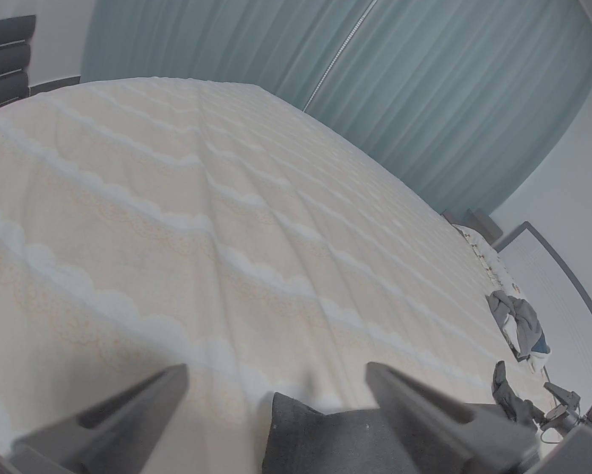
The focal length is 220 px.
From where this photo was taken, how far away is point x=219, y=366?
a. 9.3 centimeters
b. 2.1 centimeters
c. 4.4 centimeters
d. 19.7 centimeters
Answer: a
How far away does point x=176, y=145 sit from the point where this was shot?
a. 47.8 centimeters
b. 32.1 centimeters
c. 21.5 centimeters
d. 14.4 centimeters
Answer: c
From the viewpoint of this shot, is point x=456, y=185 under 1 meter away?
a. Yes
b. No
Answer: b
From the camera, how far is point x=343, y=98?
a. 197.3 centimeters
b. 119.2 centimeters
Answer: b
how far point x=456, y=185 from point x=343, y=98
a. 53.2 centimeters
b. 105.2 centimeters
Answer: b
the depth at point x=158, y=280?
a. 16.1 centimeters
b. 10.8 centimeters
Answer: b
